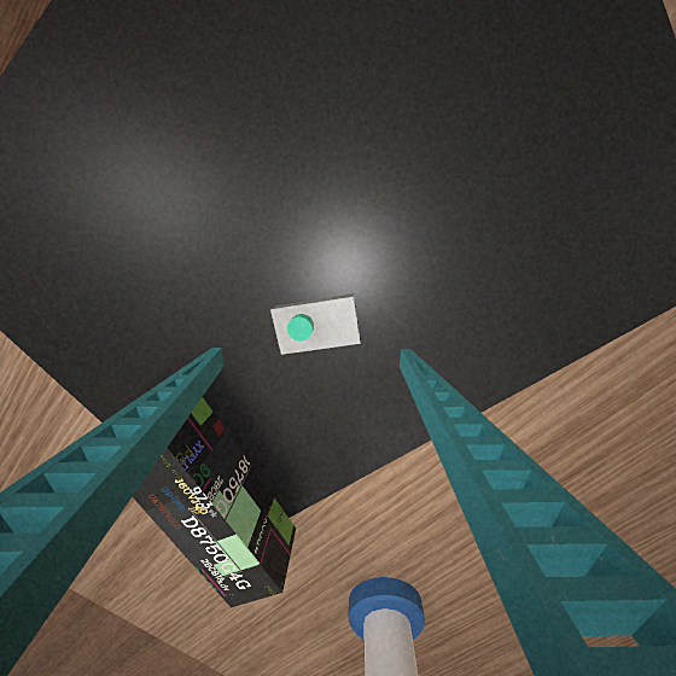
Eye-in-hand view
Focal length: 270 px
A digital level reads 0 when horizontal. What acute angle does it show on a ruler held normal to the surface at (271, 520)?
0 deg.
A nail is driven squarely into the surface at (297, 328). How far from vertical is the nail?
0 deg.
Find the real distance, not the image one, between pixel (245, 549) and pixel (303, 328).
198 mm.
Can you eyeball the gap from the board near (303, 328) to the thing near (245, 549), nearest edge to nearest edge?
98 mm.
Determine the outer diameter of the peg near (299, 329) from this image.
19 mm.
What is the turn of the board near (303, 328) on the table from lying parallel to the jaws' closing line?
10 deg.
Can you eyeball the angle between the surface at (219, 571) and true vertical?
90 deg.
